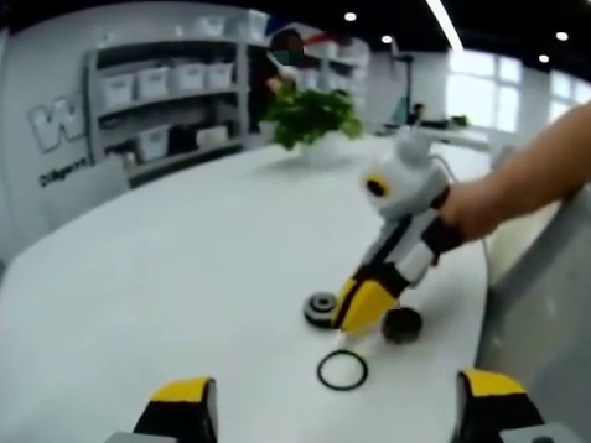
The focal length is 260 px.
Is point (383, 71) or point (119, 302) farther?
point (383, 71)

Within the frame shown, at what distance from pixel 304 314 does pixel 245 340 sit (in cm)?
6.8

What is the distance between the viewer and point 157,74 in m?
1.68

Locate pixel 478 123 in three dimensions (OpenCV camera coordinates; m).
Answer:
(3.218, -1.943, 3.712)

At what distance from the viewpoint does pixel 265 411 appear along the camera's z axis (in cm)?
17.5

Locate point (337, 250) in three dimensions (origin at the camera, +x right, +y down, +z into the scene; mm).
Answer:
(65, 44, 399)

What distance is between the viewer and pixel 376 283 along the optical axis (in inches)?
7.96

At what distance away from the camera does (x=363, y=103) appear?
429.1 cm

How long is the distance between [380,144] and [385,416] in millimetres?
1471

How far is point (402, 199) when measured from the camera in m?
0.23

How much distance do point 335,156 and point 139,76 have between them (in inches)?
70.40

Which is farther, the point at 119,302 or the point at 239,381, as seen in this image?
the point at 119,302

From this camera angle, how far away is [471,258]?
0.35 m

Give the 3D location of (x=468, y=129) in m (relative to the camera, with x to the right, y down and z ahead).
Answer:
(2.894, -1.719, 3.639)

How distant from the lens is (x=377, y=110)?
466.6cm

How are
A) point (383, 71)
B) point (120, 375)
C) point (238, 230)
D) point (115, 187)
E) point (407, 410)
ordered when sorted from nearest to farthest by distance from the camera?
point (407, 410)
point (120, 375)
point (238, 230)
point (115, 187)
point (383, 71)

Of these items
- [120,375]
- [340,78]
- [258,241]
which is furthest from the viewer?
[340,78]

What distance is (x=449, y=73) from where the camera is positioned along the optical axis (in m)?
3.77

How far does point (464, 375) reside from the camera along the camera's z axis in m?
0.08

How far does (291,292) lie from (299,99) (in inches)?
28.88

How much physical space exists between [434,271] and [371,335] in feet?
0.50

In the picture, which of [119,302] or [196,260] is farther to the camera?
[196,260]

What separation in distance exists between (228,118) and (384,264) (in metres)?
3.03
